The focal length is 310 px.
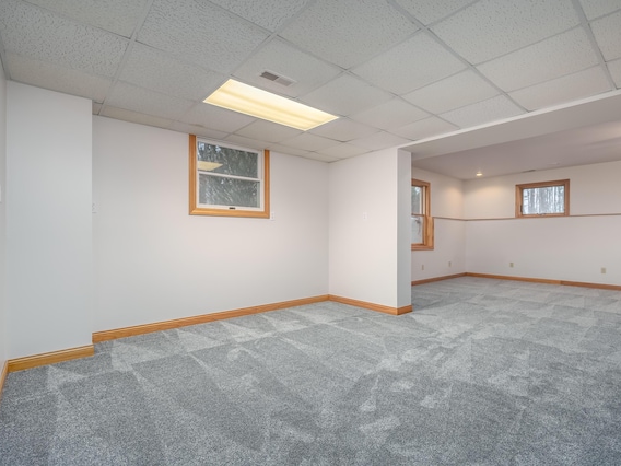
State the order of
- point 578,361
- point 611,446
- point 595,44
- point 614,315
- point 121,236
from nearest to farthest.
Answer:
point 611,446
point 595,44
point 578,361
point 121,236
point 614,315

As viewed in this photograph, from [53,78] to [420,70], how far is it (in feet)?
9.73

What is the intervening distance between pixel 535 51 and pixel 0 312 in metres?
4.34

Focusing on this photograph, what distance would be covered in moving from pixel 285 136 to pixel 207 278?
2.09 meters

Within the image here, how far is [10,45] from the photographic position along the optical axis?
85.5 inches

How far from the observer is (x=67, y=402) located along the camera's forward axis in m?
2.15

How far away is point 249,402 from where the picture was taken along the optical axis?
2114 mm

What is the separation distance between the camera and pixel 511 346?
3098 millimetres

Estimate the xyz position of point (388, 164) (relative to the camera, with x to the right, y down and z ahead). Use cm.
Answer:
(114, -99, 449)

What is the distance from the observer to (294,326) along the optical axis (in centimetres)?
384

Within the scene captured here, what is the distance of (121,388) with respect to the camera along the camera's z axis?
2.32 meters

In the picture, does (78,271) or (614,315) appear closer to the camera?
(78,271)

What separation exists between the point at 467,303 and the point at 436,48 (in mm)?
4172

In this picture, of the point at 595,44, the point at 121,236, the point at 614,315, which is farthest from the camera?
the point at 614,315

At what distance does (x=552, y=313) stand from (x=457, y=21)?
4364 mm

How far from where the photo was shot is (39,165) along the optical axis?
278 cm

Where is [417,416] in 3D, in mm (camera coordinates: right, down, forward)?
(662, 1133, 1912)

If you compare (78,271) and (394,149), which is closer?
(78,271)

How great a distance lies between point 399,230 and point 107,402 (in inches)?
145

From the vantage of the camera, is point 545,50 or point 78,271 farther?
point 78,271

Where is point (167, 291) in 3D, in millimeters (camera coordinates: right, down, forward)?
(-1696, 698, 3772)

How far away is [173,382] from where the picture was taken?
2414 mm

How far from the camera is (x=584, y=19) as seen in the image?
1805mm
